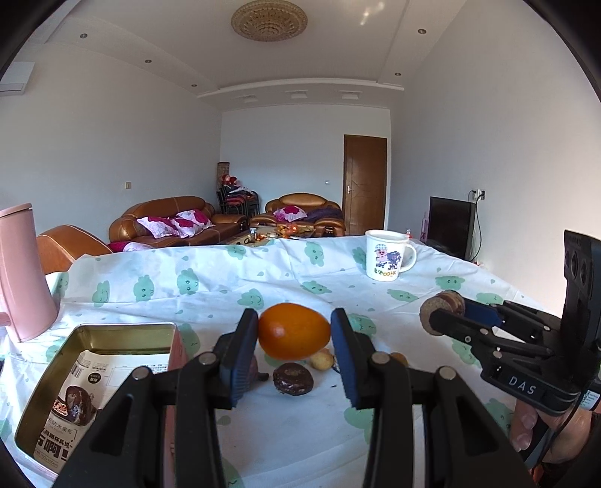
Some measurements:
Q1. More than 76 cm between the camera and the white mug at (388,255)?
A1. nope

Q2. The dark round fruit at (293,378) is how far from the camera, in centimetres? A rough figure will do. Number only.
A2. 19

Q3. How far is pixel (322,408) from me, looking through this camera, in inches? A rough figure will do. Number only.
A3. 7

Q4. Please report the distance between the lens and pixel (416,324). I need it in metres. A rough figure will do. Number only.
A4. 0.30

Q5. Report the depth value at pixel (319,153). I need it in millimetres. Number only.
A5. 4157

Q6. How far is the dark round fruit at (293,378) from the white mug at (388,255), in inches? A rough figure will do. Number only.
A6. 13

